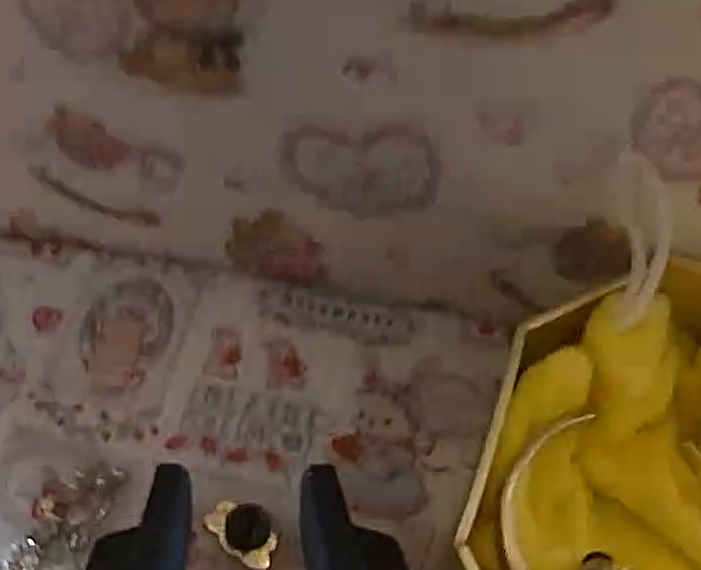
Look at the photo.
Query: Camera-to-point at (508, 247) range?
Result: 14.9 centimetres
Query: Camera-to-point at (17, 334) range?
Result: 16.6 centimetres
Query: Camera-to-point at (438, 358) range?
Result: 16.6 centimetres
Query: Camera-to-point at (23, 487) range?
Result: 13.9 centimetres
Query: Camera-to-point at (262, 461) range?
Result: 14.7 centimetres
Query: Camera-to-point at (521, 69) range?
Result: 11.0 centimetres
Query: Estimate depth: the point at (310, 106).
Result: 12.6 centimetres
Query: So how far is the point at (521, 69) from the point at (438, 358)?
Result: 8.4 centimetres
